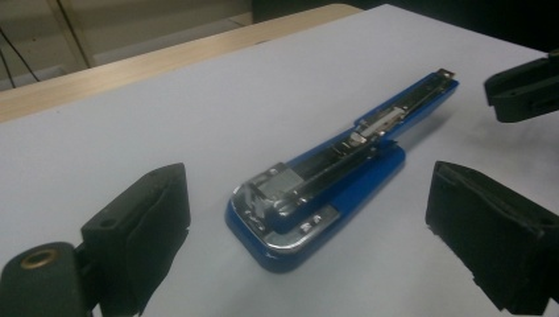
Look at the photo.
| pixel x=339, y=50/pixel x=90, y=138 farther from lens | Pixel x=339, y=50. |
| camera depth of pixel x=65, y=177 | 19.5 cm. |
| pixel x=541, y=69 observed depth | 20.5 cm. |
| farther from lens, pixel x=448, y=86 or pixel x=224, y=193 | Pixel x=448, y=86. |
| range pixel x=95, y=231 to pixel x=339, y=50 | 34.7 cm. |
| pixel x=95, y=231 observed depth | 6.0 cm. |
